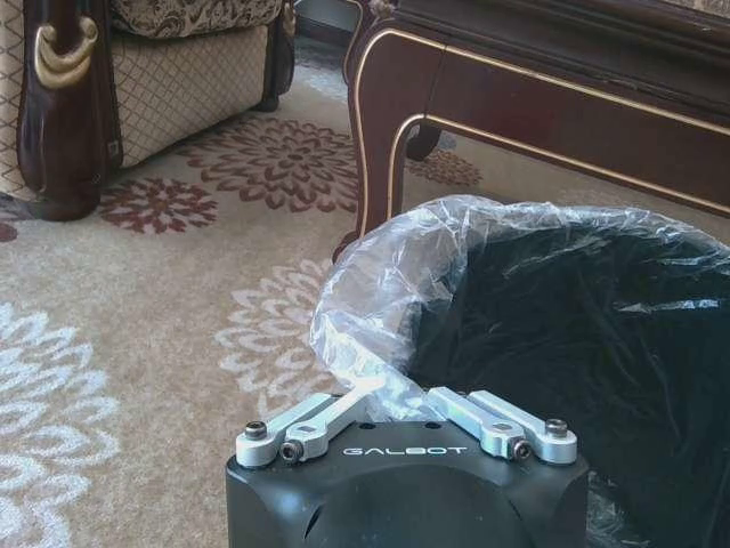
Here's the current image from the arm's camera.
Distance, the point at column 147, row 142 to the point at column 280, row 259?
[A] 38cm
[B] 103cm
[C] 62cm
A

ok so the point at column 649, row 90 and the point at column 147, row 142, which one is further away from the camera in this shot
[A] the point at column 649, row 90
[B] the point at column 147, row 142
B

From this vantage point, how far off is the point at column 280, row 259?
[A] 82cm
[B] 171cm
A

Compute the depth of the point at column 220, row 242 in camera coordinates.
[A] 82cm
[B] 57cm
A

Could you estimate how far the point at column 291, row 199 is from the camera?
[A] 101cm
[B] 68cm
A

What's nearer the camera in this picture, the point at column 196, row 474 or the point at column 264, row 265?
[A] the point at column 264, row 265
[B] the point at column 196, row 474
B

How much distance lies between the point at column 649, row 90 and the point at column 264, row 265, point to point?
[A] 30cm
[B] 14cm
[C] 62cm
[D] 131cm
C

